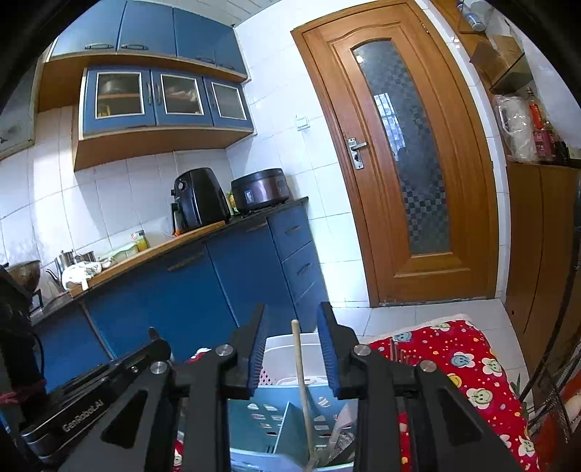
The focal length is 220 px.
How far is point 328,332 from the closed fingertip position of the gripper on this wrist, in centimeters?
3.6

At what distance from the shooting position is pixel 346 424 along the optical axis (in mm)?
122

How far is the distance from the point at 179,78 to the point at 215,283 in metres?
1.11

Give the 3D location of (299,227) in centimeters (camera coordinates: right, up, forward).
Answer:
(4.9, 14.4, 129.0)

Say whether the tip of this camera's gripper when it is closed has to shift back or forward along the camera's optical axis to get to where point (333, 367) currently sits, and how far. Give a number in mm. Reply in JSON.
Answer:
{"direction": "back", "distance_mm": 51}

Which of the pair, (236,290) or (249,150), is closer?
(236,290)

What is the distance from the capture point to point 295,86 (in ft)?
3.62

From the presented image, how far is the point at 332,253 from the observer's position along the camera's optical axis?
1415mm

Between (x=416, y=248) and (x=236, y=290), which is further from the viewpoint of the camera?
(x=416, y=248)

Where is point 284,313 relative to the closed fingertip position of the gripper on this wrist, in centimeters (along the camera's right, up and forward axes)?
(-3.5, -27.2, 96.0)

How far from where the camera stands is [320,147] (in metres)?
1.20

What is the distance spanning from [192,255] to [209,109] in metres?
0.88

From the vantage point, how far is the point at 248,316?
2.893ft

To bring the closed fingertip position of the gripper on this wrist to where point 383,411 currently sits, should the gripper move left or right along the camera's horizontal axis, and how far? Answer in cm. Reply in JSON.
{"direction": "right", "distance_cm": 2.6}

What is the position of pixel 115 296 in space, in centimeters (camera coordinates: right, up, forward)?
(-46.8, -11.9, 44.9)

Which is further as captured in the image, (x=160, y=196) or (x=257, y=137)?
(x=257, y=137)

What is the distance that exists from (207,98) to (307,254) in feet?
3.68

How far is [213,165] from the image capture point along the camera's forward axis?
140.9cm

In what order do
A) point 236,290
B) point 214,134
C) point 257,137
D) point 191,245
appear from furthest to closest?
point 257,137, point 214,134, point 236,290, point 191,245

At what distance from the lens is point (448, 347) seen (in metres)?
0.26

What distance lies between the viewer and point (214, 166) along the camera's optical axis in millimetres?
1414

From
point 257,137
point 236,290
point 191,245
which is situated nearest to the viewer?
point 191,245

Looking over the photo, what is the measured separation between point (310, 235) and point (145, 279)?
103.3 cm

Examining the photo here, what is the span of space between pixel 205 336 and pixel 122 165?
969mm

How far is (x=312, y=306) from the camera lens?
1.34 m

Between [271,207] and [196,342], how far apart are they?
0.71 m

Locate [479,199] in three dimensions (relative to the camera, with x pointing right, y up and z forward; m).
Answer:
(1.002, 0.279, 0.846)
